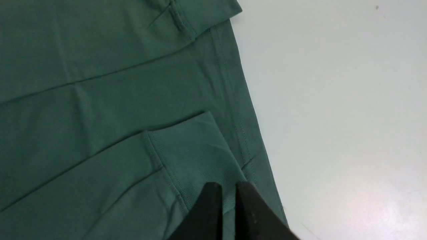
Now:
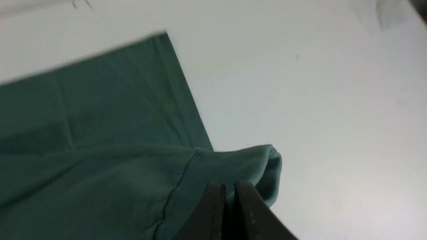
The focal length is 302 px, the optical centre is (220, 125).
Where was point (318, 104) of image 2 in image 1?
[385, 65]
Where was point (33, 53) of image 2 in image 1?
out of view
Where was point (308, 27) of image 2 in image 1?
out of view
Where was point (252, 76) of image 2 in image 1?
[306, 19]
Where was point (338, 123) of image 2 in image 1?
[407, 92]
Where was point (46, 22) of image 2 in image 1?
out of view
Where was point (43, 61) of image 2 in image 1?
out of view
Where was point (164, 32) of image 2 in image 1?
out of view
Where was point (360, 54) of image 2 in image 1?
out of view
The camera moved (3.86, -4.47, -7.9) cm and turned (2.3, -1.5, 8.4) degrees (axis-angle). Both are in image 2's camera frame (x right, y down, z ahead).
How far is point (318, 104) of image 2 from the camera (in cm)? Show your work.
In image 1: (385, 65)
Lens distortion: small
With the camera's turn undone = (385, 65) rotated by (-2.3, 1.5, -8.4) degrees = (384, 53)
Disparity in x = 384 - 318 = 66 px
Pixels from centre = 384 - 220 = 164 px
Depth = (focal length · move right - pixels from centre · move ahead) / disparity = (302 · 3.86 - 164 · (-7.9)) / 66 = (1165.72 - (-1295.6)) / 66 = 2461.32 / 66 = 37.3 cm
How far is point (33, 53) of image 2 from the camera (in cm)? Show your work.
In image 1: out of view, so can't triangulate
Depth ≈ 40.1 cm
